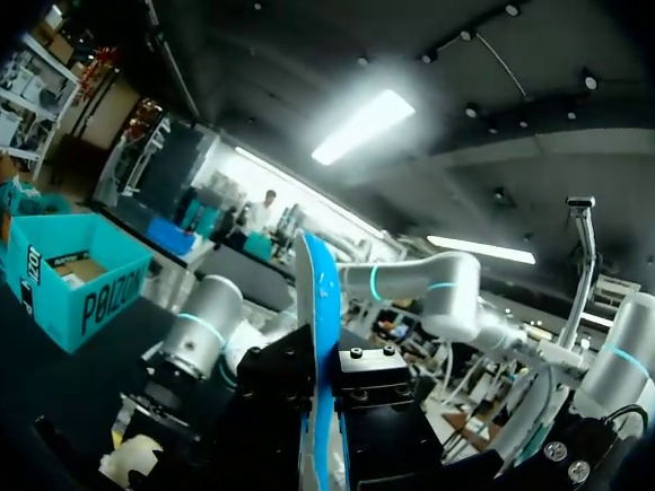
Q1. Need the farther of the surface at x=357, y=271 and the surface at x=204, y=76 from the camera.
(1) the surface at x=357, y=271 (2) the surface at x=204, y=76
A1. 2

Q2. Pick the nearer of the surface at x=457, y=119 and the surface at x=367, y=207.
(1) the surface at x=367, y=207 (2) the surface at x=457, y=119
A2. 2

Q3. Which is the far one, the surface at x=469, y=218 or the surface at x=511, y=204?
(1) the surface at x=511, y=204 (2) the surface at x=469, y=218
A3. 2

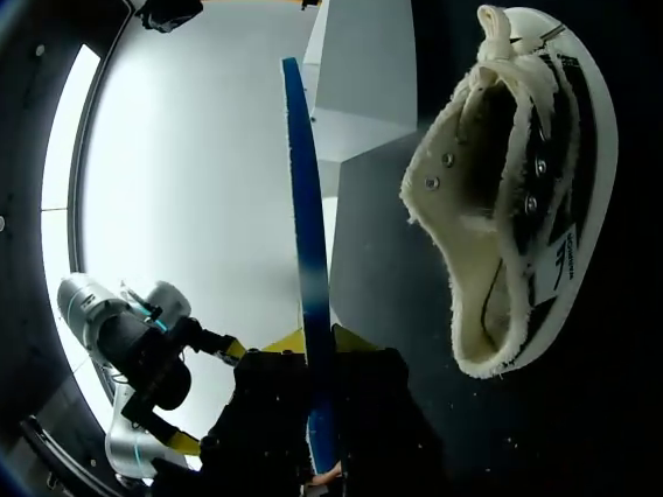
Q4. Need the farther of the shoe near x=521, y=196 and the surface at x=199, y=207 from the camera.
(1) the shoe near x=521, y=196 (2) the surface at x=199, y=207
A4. 2

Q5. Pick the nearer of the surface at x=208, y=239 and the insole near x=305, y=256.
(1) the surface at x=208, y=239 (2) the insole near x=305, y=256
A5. 2

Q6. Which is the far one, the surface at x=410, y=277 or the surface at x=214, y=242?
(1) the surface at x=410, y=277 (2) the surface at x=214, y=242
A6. 2

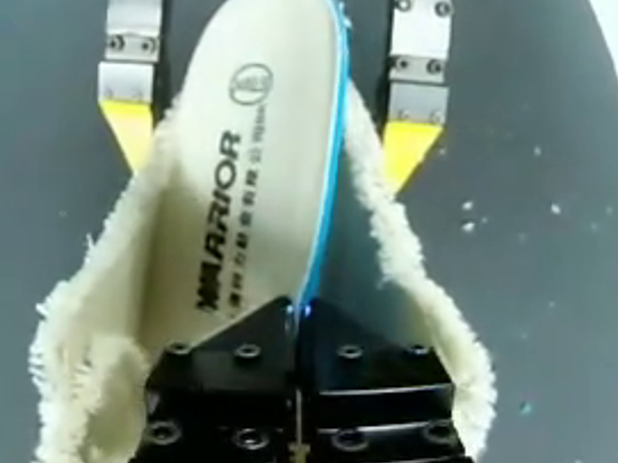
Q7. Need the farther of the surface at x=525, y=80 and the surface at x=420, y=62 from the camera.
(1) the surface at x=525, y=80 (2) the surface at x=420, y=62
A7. 1

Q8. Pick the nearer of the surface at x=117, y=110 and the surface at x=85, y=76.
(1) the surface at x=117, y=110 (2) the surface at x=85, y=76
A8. 1

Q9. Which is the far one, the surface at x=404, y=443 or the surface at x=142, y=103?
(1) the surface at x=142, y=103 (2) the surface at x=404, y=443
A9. 1

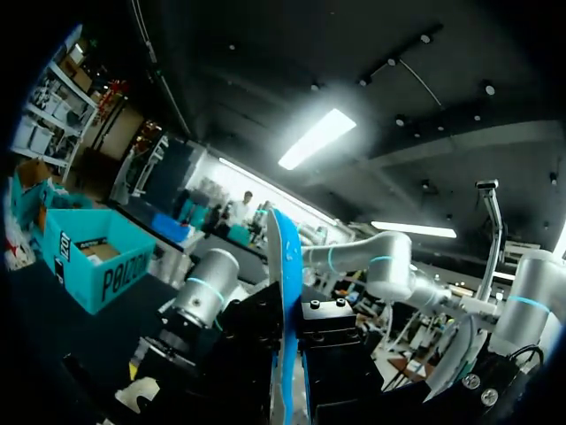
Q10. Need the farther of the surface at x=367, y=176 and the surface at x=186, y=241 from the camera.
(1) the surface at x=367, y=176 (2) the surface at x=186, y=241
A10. 1

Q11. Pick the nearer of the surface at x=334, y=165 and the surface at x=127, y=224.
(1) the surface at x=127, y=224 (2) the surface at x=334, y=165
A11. 1

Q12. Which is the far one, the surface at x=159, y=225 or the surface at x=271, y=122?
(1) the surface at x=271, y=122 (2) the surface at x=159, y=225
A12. 1

